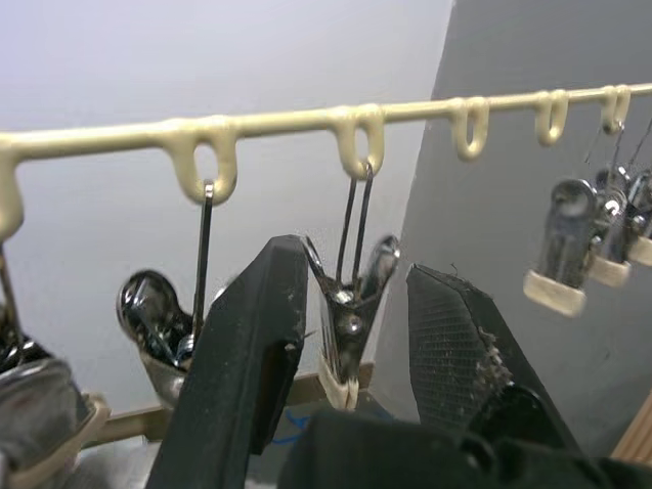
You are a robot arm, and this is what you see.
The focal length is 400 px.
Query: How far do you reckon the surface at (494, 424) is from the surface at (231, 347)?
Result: 44 mm.
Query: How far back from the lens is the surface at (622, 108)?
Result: 155 mm.
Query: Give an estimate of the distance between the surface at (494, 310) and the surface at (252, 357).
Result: 47 mm.
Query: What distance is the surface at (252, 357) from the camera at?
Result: 62 mm.
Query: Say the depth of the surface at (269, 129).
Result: 106 mm.
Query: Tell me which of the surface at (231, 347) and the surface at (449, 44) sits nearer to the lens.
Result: The surface at (231, 347).
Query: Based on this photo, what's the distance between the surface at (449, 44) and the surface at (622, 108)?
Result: 820 mm.
